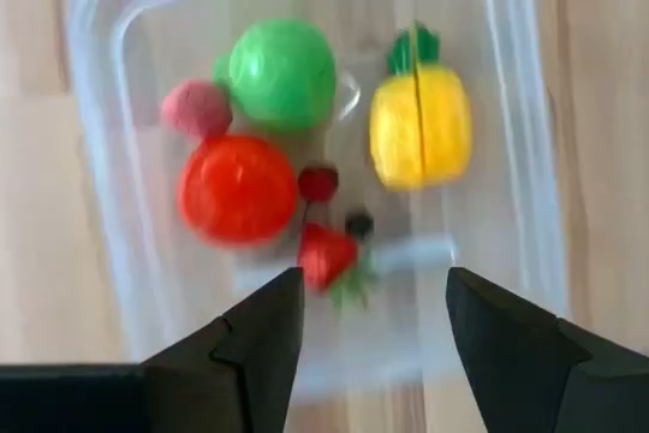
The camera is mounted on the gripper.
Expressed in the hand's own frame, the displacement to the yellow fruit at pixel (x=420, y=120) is 0.02 m right, 0.04 m up and 0.08 m forward.
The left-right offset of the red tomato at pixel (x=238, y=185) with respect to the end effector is 0.06 m left.
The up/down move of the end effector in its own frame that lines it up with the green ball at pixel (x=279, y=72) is 0.06 m up.
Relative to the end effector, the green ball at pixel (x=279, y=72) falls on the left.
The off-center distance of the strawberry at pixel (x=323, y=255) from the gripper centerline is 0.02 m left.
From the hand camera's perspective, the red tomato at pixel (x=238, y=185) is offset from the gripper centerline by 0.01 m up.
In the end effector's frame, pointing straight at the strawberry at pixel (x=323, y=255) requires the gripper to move down.
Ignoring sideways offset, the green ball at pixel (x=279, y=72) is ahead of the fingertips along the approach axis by 0.08 m.
